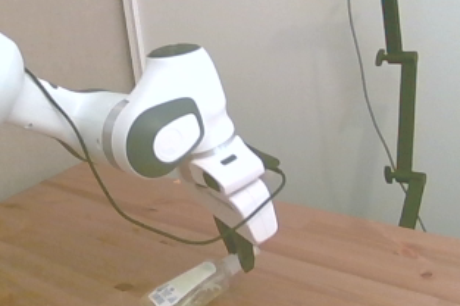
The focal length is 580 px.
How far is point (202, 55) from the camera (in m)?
0.70
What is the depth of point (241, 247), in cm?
80.2
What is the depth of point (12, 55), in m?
0.53
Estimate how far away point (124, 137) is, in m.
0.64
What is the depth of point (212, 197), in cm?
78.2
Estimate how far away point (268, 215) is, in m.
0.71
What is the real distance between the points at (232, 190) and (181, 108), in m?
0.12
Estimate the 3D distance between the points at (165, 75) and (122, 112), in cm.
6.7
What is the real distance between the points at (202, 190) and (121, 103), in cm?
20.4
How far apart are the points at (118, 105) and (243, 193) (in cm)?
18.6
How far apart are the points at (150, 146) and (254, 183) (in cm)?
15.4
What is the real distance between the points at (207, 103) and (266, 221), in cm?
16.2
